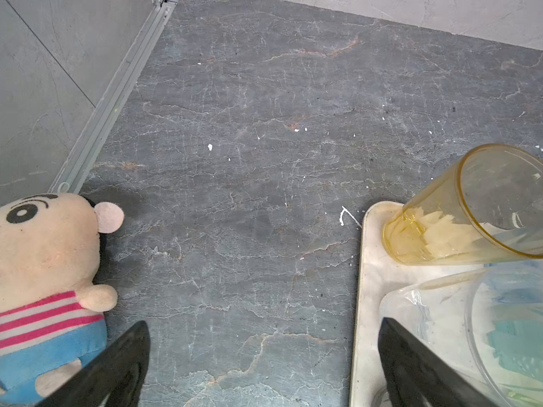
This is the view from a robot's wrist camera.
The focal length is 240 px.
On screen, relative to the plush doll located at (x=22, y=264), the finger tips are lower.
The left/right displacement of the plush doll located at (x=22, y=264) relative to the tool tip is 20.2 cm left.
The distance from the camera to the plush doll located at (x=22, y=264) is 19.7 cm.
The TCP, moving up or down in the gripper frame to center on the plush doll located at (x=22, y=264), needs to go 4.3 cm down.
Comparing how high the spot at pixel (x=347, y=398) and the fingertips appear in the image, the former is lower.
